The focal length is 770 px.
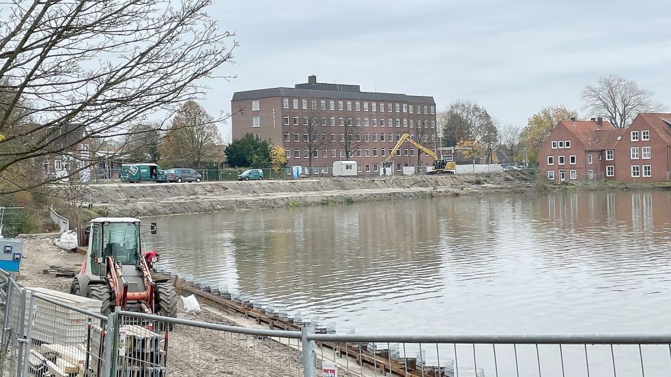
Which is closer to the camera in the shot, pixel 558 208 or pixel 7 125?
pixel 7 125

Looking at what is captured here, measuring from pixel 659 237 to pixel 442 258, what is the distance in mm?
12491

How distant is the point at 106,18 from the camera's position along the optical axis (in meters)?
9.00

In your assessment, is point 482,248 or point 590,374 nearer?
point 590,374

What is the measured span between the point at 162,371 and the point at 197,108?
4.94m

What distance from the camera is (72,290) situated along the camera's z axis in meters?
18.7

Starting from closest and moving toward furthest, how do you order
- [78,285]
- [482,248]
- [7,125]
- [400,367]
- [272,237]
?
[7,125] < [400,367] < [78,285] < [482,248] < [272,237]

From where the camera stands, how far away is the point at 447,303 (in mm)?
21859

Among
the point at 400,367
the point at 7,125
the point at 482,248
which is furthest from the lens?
the point at 482,248

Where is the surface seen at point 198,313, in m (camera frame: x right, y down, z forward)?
(-3.46, 3.18, 19.61)

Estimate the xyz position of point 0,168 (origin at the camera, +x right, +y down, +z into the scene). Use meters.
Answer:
(-4.18, -0.25, 9.66)

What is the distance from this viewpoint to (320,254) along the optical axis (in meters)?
35.0

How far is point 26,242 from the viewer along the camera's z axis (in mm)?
35844

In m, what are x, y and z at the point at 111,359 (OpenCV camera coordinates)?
(-2.08, 1.59, 7.20)

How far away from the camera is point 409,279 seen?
88.1 feet

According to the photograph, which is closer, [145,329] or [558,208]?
[145,329]

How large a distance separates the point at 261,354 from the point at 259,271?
60.4ft

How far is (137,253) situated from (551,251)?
2100cm

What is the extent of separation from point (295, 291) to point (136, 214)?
138 ft

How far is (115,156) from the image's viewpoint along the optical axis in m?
9.77

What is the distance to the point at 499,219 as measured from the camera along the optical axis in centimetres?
5278

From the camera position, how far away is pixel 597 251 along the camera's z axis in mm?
32750

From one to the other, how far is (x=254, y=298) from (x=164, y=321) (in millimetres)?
16850
